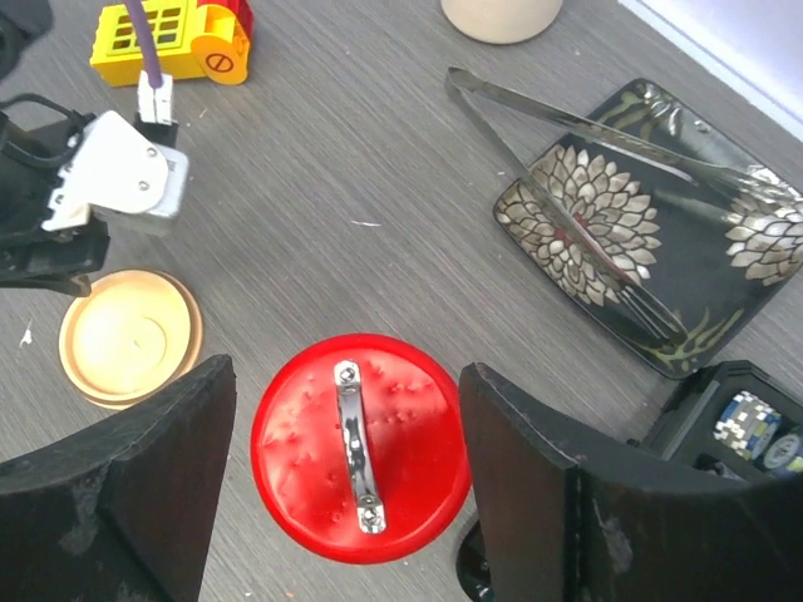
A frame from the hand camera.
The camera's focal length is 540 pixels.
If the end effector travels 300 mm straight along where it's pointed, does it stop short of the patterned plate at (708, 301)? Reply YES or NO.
NO.

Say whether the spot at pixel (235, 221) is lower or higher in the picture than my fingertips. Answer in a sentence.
In the picture, the spot at pixel (235, 221) appears higher than the fingertips.

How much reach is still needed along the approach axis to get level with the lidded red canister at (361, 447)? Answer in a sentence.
The forward offset of the lidded red canister at (361, 447) from the gripper's fingertips along the gripper's axis is 20 mm.

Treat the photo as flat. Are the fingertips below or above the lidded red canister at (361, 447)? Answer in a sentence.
In the photo, the fingertips are above the lidded red canister at (361, 447).

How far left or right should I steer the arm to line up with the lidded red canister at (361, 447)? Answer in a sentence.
Laterally, the lidded red canister at (361, 447) lies away from the gripper tips by 6 mm right.

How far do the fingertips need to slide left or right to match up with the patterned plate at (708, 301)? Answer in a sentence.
The lateral offset of the patterned plate at (708, 301) from the gripper fingertips is 271 mm right.

